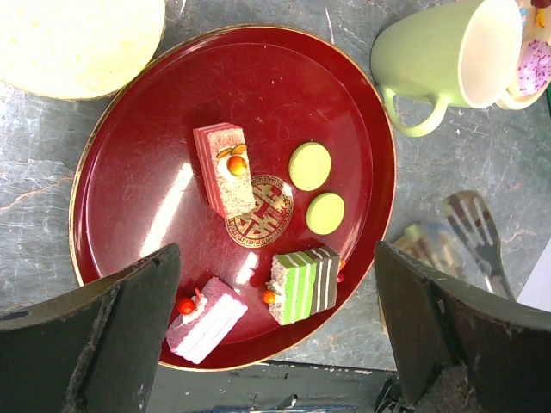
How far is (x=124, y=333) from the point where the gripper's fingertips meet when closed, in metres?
0.070

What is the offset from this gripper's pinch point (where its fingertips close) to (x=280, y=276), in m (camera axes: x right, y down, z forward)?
(0.002, 0.046, 0.171)

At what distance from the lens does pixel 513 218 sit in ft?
1.990

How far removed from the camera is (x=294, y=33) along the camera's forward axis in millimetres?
252

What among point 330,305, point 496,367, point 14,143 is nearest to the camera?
point 496,367

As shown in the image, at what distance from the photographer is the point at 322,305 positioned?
13.94 inches

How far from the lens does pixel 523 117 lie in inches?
20.31

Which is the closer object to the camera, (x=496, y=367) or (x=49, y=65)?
(x=496, y=367)

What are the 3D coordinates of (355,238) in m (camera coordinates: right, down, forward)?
(0.086, 0.036, 0.389)

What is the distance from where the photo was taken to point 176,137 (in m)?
0.250

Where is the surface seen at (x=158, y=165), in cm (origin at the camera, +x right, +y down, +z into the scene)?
(-9.0, -3.1, 25.0)

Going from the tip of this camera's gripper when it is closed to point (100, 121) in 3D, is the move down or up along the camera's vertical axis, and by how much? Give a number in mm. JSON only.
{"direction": "up", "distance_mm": 71}

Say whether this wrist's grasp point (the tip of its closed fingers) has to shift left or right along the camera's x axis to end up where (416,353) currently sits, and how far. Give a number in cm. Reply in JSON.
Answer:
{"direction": "right", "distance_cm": 4.4}

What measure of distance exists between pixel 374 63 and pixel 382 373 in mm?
453

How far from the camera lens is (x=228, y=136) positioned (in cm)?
23.3

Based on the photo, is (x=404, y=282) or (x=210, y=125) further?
(x=210, y=125)

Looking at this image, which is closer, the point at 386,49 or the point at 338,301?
the point at 386,49

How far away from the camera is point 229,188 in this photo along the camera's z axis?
0.806 ft

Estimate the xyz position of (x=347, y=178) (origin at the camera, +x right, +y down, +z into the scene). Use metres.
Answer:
(0.070, -0.030, 0.354)

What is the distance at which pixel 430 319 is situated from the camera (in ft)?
0.305

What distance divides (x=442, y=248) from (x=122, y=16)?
0.492 meters

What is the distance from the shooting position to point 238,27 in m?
0.230

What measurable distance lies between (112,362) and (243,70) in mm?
226

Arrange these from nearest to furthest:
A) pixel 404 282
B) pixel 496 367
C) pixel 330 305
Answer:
pixel 496 367 < pixel 404 282 < pixel 330 305

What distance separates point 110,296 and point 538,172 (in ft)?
2.396

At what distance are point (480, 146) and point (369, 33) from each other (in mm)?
269

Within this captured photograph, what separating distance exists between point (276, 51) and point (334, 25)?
0.066 meters
